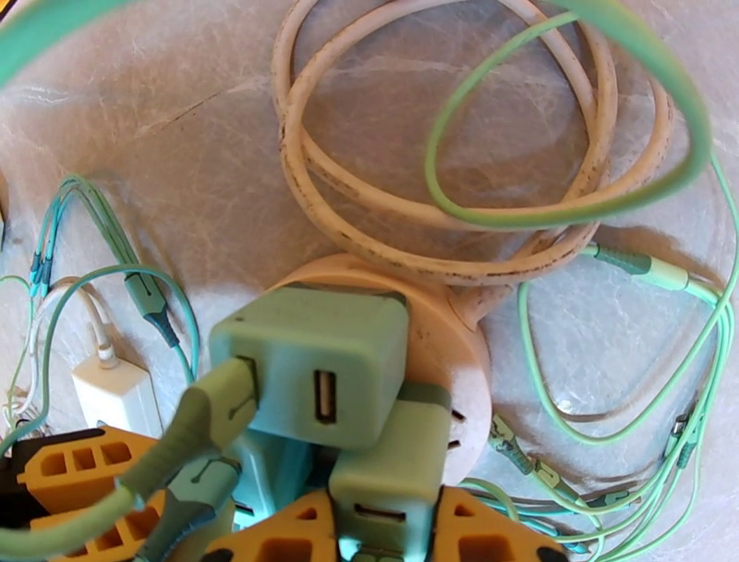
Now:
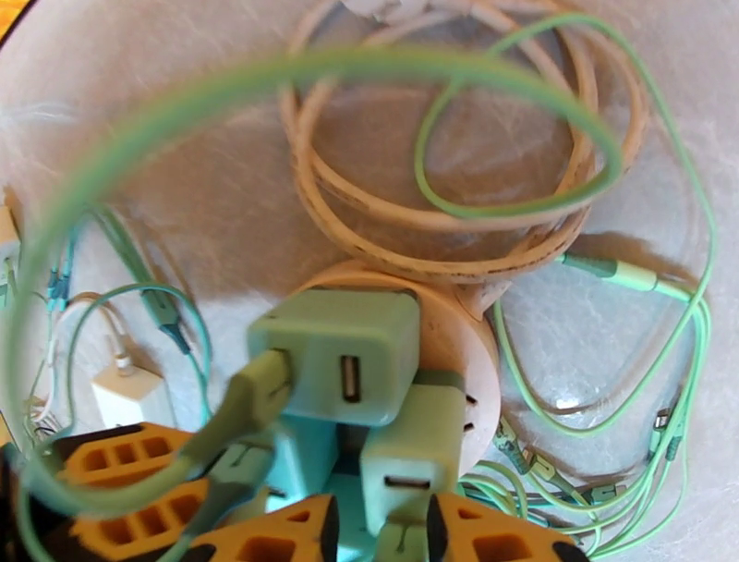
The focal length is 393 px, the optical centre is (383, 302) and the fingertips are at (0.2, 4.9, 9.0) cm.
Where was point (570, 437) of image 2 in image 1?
[583, 444]
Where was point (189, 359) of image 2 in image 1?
[177, 351]
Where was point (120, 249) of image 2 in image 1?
[105, 229]
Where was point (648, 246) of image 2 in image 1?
[678, 243]
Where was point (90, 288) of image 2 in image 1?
[73, 273]
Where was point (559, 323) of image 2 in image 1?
[585, 322]
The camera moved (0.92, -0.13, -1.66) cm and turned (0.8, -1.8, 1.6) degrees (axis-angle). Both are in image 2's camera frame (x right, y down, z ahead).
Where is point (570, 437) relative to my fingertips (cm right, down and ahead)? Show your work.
Same point in image 1: (583, 444)
Lens distortion: too large to triangulate
Depth: about 16.3 cm
Right of the camera: about 9.0 cm
Down from the camera: about 6.5 cm
Offset = (right, down, depth) - fingertips = (9.0, 6.5, 16.3) - (0.2, 4.9, 9.0) = (8.8, 1.6, 7.3) cm
Between the fingers? no
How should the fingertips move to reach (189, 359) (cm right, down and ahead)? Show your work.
Same point in image 1: (177, 351)
Lens distortion: small
Corrected for the turn = (177, 351) rotated by (-0.8, 1.8, -1.6) degrees = (194, 361)
Disparity in x = 194 - 189 = 5 px, too small to triangulate
Depth: about 18.4 cm
Right of the camera: about -10.1 cm
Down from the camera: about 3.0 cm
Offset = (right, down, depth) - fingertips = (-10.1, 3.0, 18.4) - (0.2, 4.9, 9.0) = (-10.3, -1.9, 9.4) cm
Between the fingers? no
